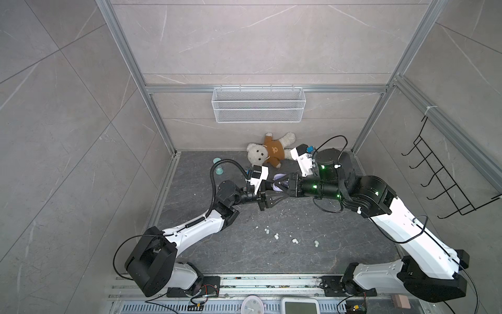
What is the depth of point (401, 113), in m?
0.907
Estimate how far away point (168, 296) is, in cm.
72.6
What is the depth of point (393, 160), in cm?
94.9
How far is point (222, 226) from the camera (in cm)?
59.6
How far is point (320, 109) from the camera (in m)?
1.052
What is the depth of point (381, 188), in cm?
40.4
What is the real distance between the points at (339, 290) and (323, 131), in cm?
80.9
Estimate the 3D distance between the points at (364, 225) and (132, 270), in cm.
94.3
